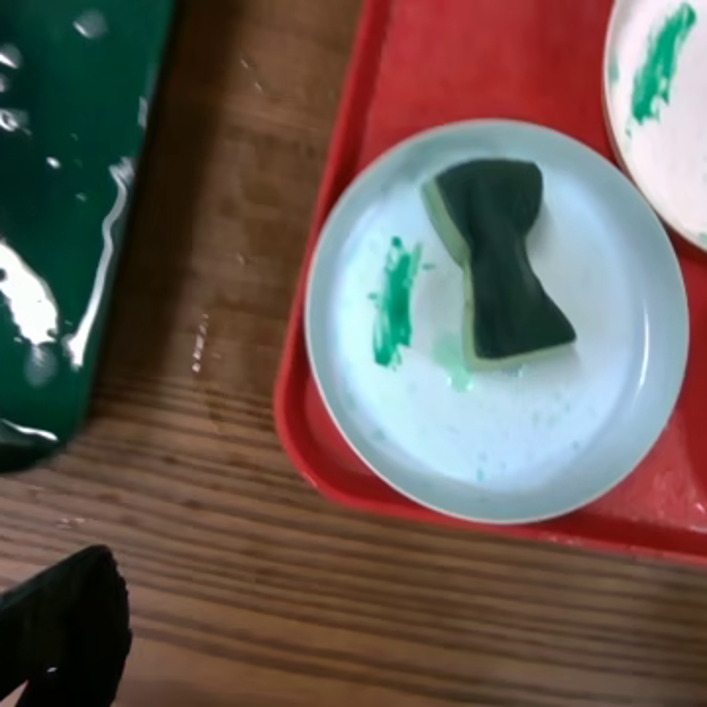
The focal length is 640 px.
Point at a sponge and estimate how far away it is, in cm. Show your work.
Location: (501, 256)
Edge pixels: (475, 160), (529, 355)
Span in pixels = sqrt((529 - 475)**2 + (355 - 160)**2) = 202 px
Physical span ~ 8.7 cm
Depth = focal length * physical span / span in pixels = 640 * 8.7 / 202 = 27.6 cm
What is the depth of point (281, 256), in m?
0.289
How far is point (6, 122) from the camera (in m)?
0.261
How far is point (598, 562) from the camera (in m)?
0.319
